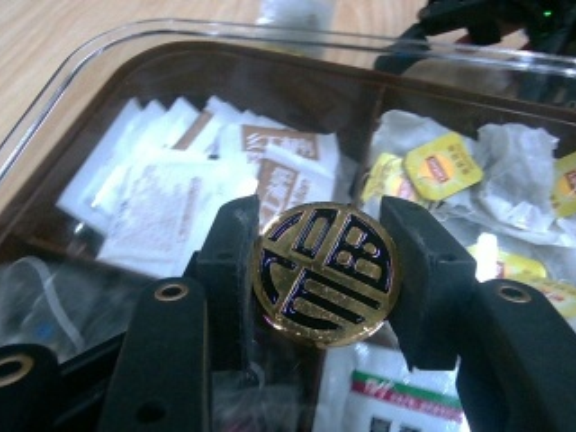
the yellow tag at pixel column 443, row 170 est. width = 3.0 centimeters
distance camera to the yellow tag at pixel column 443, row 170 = 18.6 centimeters
